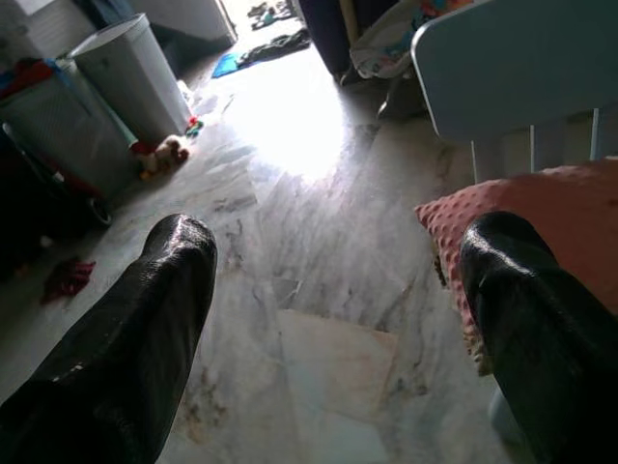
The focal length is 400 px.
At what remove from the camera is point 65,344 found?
0.060 meters

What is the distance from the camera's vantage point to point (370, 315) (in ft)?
3.350

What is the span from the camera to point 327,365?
0.965 m

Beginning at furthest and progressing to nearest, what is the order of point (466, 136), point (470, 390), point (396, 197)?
1. point (396, 197)
2. point (470, 390)
3. point (466, 136)

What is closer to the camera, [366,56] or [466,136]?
[466,136]

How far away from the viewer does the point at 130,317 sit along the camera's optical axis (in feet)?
0.209

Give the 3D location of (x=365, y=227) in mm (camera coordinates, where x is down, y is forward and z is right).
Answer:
(-7, 1232, 164)

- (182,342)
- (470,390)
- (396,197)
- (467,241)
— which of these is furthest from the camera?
(396,197)

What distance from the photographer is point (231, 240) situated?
1.392m

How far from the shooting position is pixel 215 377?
1.039 metres

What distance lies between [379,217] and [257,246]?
0.419 metres

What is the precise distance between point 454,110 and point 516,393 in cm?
59.5

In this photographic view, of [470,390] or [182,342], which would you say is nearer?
[182,342]

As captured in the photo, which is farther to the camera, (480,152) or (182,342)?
(480,152)

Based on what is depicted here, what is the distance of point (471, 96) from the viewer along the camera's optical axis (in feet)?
1.931

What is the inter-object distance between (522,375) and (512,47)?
1.979 ft

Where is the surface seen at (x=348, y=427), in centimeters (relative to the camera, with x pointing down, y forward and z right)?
(43.5, 85.9, 7.7)

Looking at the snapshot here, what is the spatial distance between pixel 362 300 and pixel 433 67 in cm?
65.2

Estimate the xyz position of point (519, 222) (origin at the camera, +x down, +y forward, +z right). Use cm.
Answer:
(-0.2, 9.8, 5.1)

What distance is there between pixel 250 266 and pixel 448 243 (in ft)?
2.657

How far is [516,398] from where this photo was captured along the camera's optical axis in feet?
0.250

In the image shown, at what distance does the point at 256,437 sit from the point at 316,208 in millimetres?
737

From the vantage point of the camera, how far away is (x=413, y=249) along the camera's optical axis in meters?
1.120
